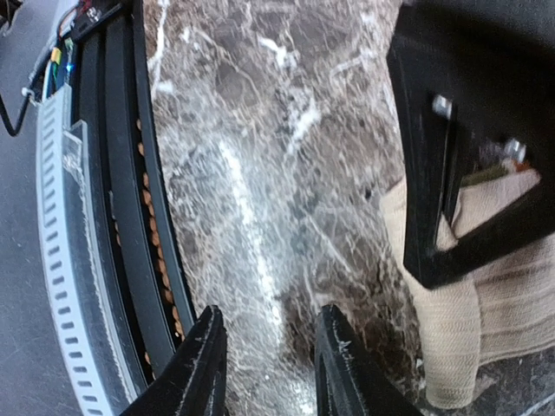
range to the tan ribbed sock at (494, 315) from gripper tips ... 9.1 cm.
